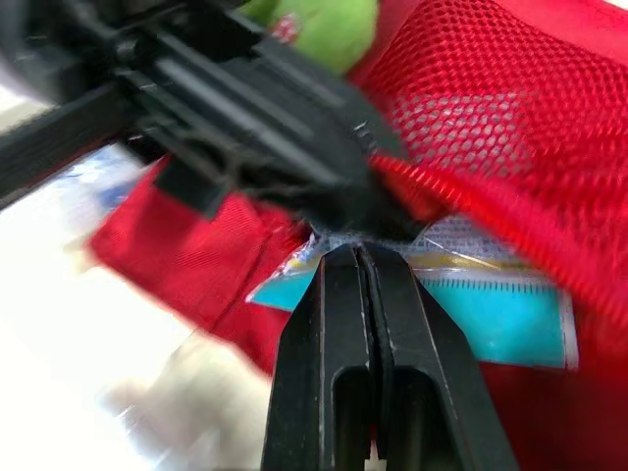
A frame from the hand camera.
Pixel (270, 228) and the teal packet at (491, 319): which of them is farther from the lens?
Pixel (270, 228)
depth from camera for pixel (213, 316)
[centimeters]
About 11.9 centimeters
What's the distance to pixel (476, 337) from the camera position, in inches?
About 3.2 inches
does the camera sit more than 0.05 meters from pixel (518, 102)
Yep
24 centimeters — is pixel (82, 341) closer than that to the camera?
Yep
